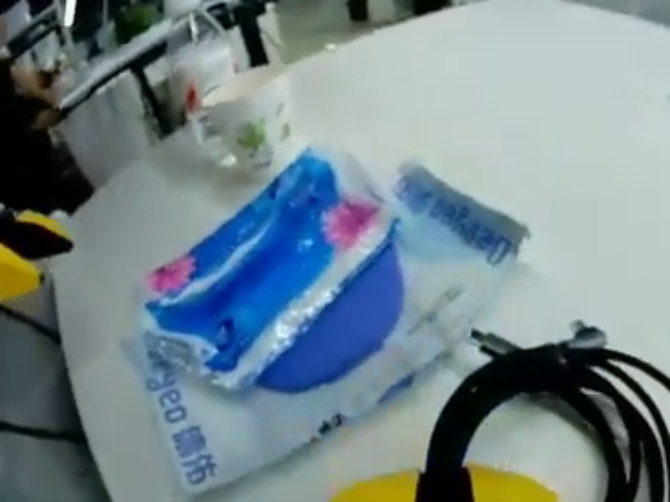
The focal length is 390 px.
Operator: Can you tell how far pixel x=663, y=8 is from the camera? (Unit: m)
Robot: Its depth is about 1.483 m.
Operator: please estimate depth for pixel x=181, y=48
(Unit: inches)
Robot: 11.1 in, roughly.
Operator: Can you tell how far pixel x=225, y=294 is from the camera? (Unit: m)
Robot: Looks like 0.190 m.
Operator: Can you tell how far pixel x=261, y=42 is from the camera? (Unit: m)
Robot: The depth is 0.621 m.
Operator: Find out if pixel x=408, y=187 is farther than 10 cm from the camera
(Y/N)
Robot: Y.
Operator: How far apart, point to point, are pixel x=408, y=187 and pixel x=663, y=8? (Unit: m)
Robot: My estimate is 2.860 m.
